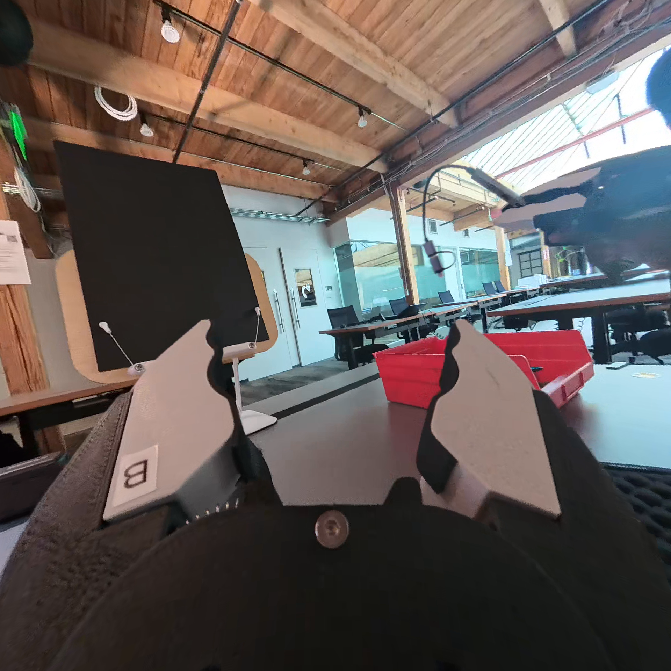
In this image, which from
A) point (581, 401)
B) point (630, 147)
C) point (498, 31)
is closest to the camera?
point (581, 401)

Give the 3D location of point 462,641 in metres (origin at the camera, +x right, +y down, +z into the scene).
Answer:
(0.017, 0.041, 0.038)

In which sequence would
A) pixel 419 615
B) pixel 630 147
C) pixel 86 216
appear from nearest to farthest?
pixel 419 615 < pixel 86 216 < pixel 630 147

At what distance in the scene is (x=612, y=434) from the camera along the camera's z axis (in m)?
0.33

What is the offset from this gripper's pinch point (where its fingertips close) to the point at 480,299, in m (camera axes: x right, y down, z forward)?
(2.260, -0.558, 4.223)

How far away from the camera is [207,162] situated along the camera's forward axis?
4.07 metres

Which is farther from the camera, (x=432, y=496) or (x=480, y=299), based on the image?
(x=480, y=299)

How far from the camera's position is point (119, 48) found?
7.902 ft

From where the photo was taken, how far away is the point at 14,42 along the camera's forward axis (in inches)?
69.35

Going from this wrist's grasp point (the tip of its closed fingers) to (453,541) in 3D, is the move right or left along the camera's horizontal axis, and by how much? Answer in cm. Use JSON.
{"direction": "right", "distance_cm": 2.1}

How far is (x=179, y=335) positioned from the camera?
1.662 ft

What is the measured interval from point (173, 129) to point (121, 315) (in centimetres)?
418.6

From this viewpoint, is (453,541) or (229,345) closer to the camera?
(453,541)

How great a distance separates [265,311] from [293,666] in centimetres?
61.4

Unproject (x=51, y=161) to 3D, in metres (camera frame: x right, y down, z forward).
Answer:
(-3.634, -2.228, 3.608)

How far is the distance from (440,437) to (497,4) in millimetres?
4241

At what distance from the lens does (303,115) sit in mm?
3567

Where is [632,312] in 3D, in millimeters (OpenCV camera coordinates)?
(2559, -197, 2424)

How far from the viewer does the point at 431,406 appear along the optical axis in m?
0.08

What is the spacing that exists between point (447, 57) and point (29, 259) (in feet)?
22.65

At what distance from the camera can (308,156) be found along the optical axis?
444.6cm

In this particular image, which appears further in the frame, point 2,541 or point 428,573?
point 2,541

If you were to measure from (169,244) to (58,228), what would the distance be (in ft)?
20.75

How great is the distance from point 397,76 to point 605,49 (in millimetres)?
2016

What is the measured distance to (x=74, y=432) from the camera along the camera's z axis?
3.41 meters

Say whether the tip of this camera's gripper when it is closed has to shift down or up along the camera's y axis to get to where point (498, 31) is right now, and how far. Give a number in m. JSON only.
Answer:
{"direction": "up", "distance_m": 3.094}

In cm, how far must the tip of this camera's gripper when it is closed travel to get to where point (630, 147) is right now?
653.3
